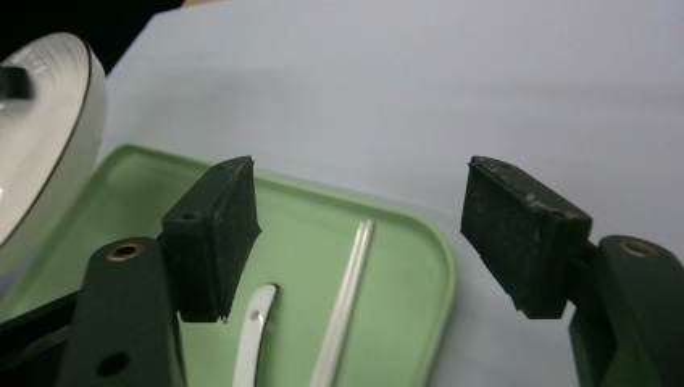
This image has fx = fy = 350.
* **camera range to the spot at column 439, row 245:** 6.3 inches.
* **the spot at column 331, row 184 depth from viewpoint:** 8.7 inches.
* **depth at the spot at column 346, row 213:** 8.0 inches.
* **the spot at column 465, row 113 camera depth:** 7.9 inches.
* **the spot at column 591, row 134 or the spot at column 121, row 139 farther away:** The spot at column 121, row 139.
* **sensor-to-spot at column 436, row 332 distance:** 5.6 inches.
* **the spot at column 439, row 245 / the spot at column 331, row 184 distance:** 3.4 inches.
